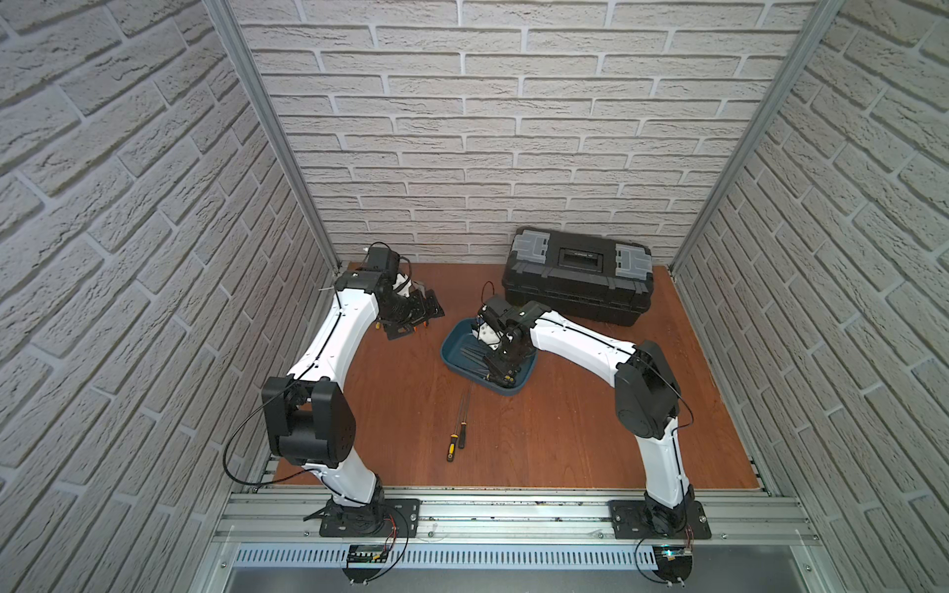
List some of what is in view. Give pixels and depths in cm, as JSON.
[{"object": "black plastic toolbox", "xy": [585, 277], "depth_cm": 97.2}, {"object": "aluminium front rail", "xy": [477, 530], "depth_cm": 74.5}]
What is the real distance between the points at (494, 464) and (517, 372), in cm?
23.9
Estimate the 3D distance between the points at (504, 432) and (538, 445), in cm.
8.5
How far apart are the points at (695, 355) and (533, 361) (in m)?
0.483
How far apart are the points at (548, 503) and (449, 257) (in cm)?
80.5
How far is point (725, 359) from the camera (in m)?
1.017
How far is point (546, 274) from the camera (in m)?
0.982
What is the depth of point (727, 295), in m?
1.009
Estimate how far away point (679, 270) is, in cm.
125.1
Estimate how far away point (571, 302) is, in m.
1.001
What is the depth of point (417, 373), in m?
0.978
